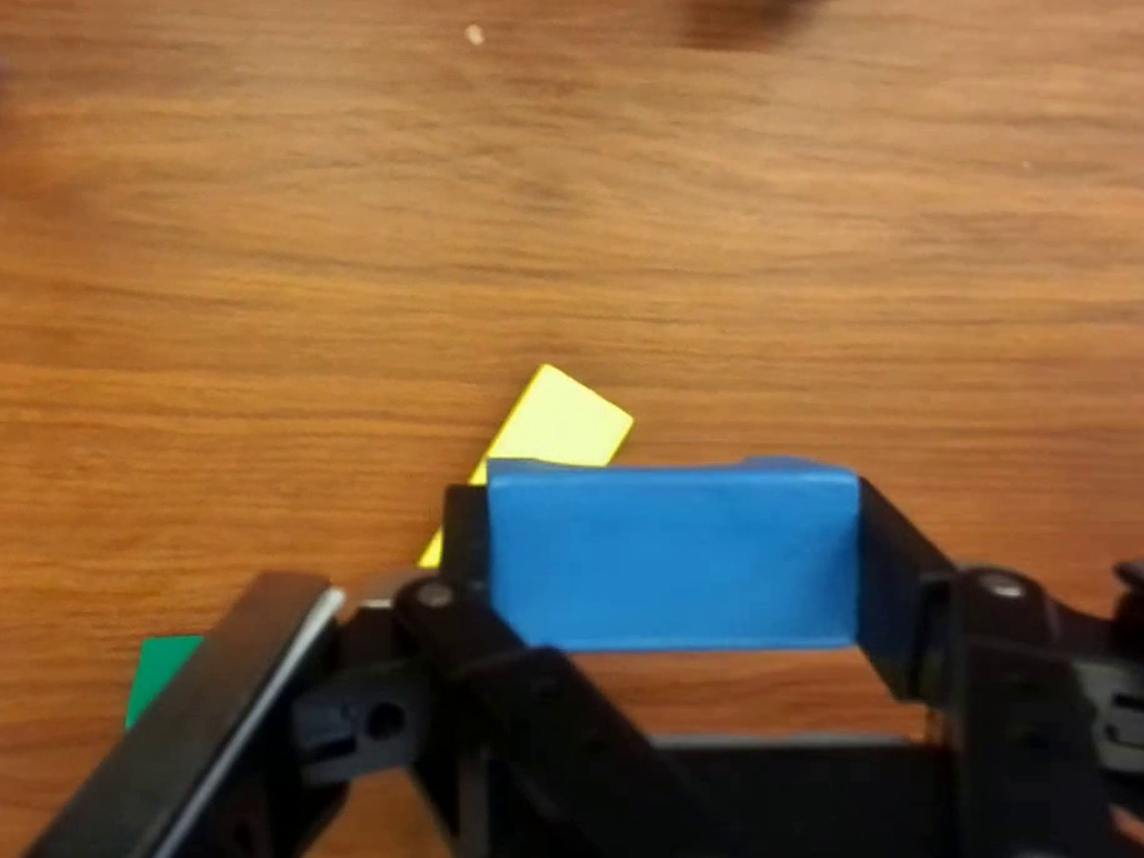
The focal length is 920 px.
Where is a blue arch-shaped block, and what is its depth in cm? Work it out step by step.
Pixel: (672, 557)
Edges: (674, 469), (676, 650)
Size in pixels = √((676 - 674)² + (650 - 469)²) = 181 px
Actual size ≈ 3.1 cm
Distance from the camera = focal length · actual size / size in pixels = 920 · 3.1 / 181 = 15.8 cm
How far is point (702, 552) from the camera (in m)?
0.154
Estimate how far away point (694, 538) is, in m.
0.154
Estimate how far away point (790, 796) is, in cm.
8.9
